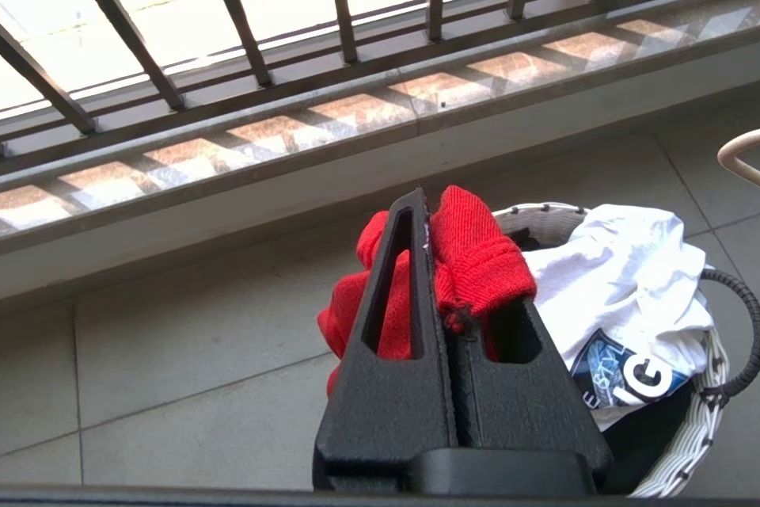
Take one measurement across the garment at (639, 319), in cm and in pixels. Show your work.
True span ~ 19.8 cm
Endpoints: (585, 218), (677, 387)
Span in the image = sqrt((677 - 585)**2 + (387 - 218)**2) = 192 px
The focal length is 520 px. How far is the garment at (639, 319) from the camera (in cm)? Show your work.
Depth = focal length * true span / span in the image = 520 * 19.8 / 192 = 53.6 cm
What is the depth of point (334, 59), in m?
0.726
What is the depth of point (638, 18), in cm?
79.1
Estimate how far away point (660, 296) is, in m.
0.543
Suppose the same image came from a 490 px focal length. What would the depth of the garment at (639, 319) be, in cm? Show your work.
Depth = focal length * true span / span in the image = 490 * 19.8 / 192 = 50.5 cm
